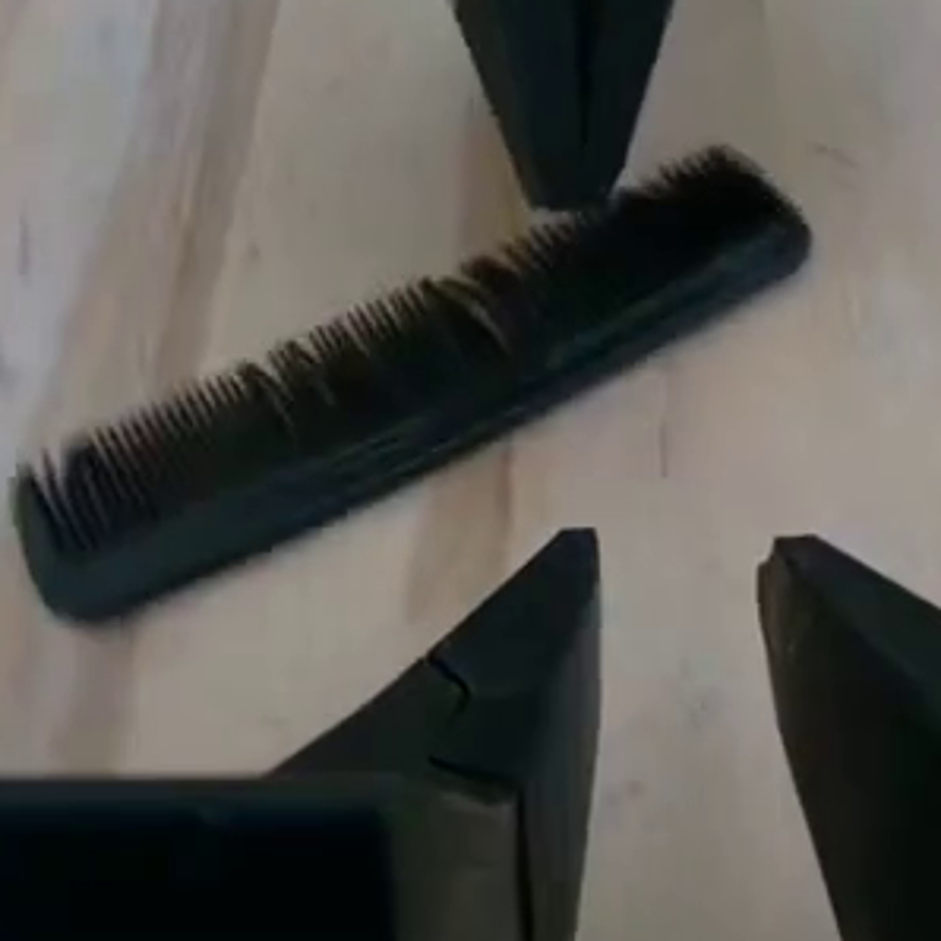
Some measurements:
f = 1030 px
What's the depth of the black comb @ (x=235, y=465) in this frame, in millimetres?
About 143 millimetres.
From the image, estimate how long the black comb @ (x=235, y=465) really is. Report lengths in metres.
Best guess, 0.125 metres.
